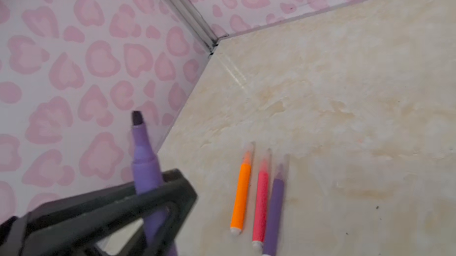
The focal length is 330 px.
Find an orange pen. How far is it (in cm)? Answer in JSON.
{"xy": [249, 150], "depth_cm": 52.2}
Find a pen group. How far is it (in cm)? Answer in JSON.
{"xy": [265, 229], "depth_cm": 40.4}
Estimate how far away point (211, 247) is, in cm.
44.7
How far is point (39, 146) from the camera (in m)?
0.591
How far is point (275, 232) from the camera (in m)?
0.398
